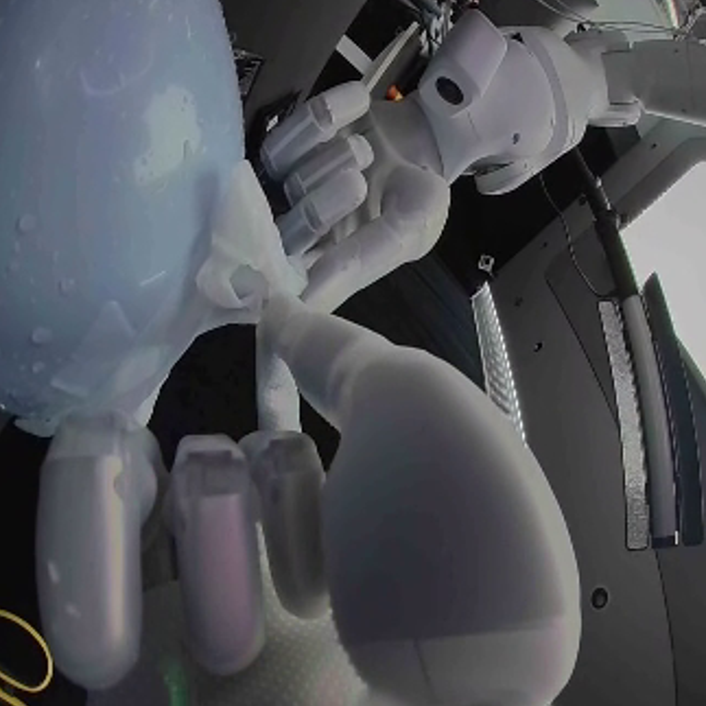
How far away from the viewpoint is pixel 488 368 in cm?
227.3

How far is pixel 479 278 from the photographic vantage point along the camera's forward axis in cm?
292.8

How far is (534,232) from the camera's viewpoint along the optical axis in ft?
8.51

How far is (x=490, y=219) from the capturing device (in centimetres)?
264.7

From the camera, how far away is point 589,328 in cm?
164.2

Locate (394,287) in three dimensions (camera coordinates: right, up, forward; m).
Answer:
(0.243, 0.309, 1.709)

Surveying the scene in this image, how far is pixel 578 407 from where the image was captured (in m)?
1.46

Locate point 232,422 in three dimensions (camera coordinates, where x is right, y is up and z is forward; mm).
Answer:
(-305, -137, 694)

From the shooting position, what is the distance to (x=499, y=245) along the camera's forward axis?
274.3 centimetres

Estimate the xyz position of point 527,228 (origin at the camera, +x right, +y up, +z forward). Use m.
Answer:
(1.731, 1.036, 2.592)

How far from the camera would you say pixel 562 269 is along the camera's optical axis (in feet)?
6.85

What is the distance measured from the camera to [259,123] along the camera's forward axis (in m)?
0.42

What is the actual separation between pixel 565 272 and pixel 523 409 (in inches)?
41.47
